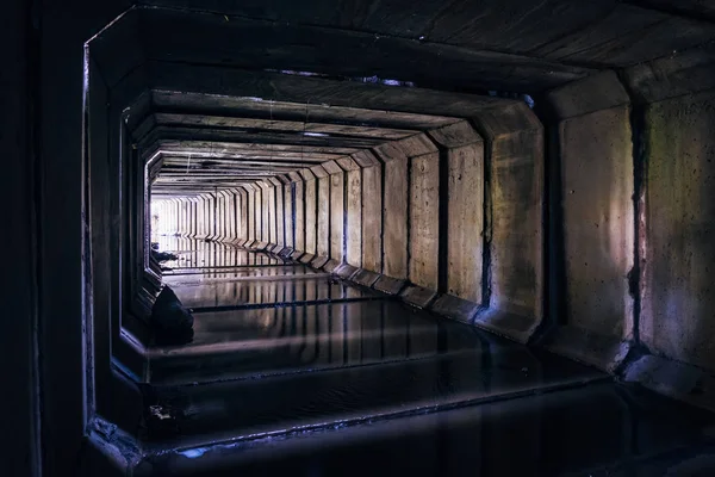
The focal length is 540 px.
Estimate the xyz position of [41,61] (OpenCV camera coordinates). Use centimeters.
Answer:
(-139, -77, 236)

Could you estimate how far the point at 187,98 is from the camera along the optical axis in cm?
751

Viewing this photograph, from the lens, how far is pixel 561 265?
278 inches

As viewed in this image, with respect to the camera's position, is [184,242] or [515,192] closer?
[515,192]

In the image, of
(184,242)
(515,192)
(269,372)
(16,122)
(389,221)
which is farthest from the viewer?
(184,242)

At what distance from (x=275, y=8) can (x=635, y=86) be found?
3.94 m

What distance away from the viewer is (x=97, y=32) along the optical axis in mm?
3477

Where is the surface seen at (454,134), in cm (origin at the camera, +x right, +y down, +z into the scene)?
(165, -177, 913)

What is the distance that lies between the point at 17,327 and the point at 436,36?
3.84 metres

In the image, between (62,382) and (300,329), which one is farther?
(300,329)

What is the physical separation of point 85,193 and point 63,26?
1.02m

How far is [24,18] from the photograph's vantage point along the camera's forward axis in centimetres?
213

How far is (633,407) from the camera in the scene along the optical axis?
16.2ft

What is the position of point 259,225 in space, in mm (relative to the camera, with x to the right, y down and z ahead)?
(-4437, -565, 24297)

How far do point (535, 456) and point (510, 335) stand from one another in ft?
12.6

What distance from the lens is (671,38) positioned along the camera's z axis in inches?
185

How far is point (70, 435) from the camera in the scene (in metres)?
2.85

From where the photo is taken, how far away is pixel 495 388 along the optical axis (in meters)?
5.38

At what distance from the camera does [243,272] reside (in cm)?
1534

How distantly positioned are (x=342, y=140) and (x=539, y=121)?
4916 mm

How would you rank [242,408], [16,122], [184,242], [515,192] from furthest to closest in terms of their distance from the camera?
[184,242], [515,192], [242,408], [16,122]

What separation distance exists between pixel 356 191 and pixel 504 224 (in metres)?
6.37

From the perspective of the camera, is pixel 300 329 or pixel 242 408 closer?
pixel 242 408
